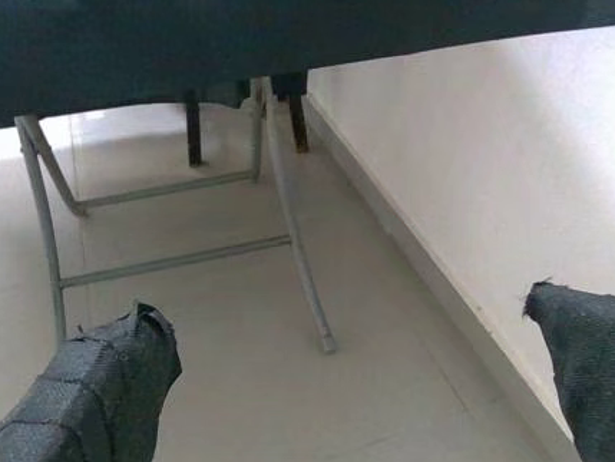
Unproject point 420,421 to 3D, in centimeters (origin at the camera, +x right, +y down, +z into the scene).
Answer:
(17.6, 29.6, 89.2)

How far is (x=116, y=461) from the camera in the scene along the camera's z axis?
0.253 ft

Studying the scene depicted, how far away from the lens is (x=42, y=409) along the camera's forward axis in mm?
70

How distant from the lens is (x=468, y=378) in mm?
944

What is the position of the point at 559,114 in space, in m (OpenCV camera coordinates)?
(0.304, -0.140, 0.703)

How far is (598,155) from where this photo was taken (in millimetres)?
656

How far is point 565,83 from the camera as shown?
2.238 ft

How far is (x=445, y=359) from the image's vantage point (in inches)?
38.10

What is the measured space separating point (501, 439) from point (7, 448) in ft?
3.015

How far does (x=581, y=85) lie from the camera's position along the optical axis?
66.0 cm

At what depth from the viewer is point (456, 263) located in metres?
1.034

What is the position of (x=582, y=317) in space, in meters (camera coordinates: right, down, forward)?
(0.042, 0.013, 0.088)

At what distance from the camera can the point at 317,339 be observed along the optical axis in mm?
994

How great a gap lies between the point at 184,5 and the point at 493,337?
73.2 cm
